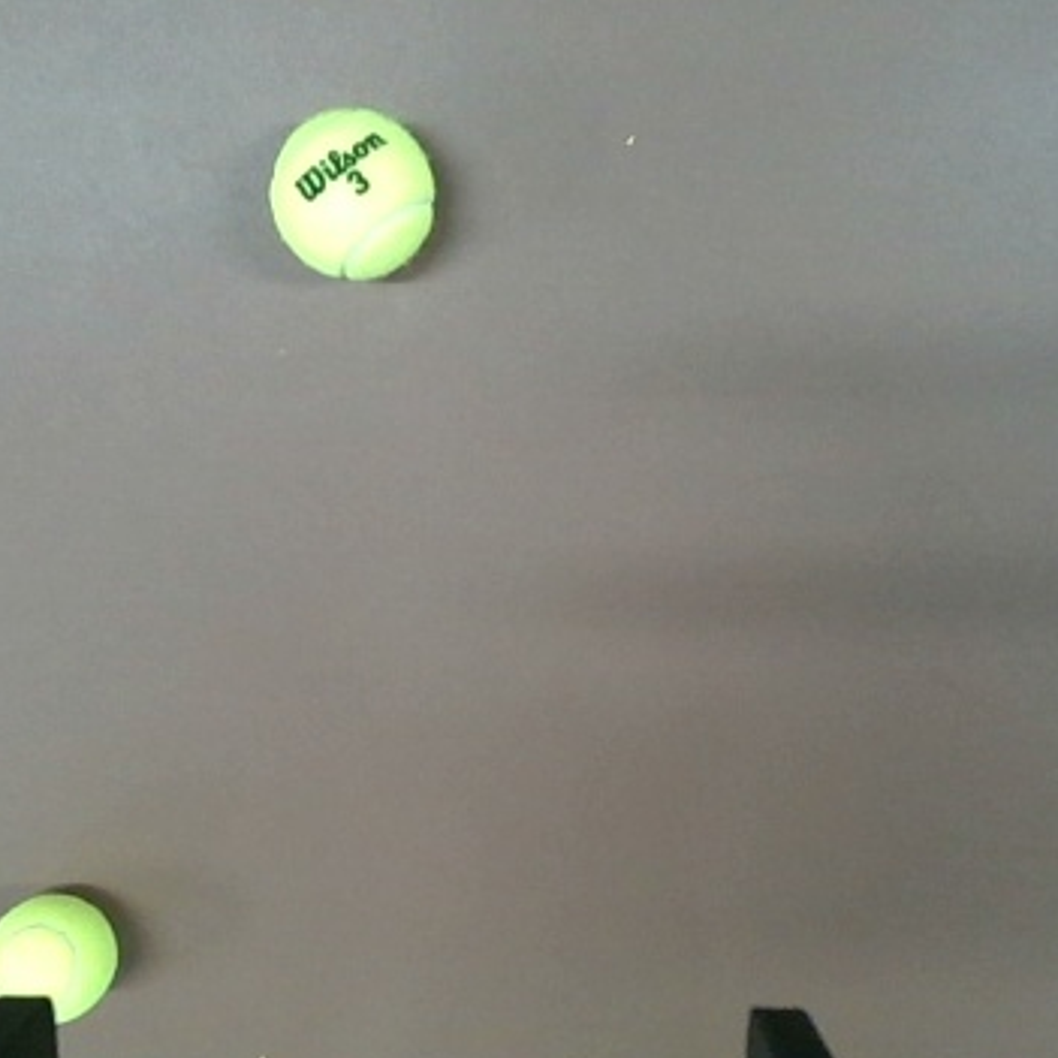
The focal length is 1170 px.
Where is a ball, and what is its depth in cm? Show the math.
Pixel: (351, 194)
Edge pixels: (351, 110), (351, 278)
Size in pixels = 278 − 110 = 168 px
Actual size ≈ 6.6 cm
Distance from the camera = focal length × actual size / size in pixels = 1170 × 6.6 / 168 = 46.0 cm
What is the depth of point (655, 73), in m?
0.510
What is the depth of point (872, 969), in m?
0.655
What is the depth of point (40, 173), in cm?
53.1
